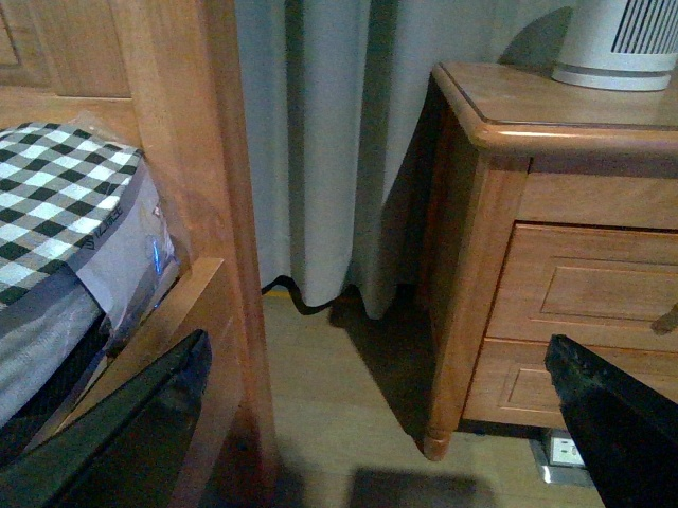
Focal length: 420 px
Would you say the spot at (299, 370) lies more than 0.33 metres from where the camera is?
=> Yes.
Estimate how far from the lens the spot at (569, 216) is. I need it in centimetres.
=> It's roughly 38.0 centimetres from the lens.
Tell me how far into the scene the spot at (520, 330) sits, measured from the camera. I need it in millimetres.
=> Around 461 millimetres.
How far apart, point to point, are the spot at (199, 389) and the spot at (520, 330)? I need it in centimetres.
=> Around 43.5 centimetres.
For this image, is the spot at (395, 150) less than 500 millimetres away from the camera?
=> No.
